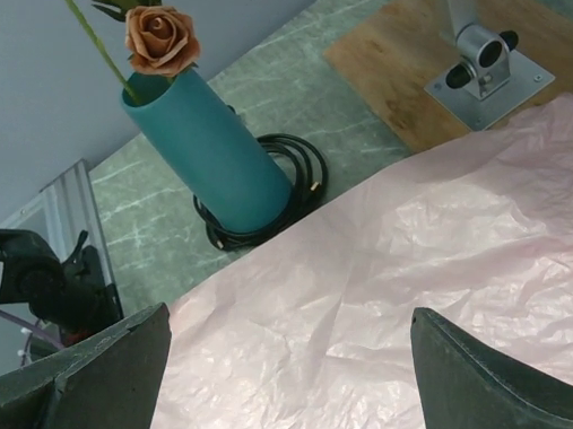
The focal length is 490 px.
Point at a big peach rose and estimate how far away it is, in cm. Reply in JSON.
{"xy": [162, 43], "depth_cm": 32.8}
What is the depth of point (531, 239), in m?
0.42
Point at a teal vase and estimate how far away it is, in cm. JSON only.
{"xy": [196, 131], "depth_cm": 46.2}
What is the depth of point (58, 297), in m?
0.58
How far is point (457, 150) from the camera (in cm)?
49.5
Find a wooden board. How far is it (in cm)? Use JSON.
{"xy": [391, 54], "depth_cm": 62.7}
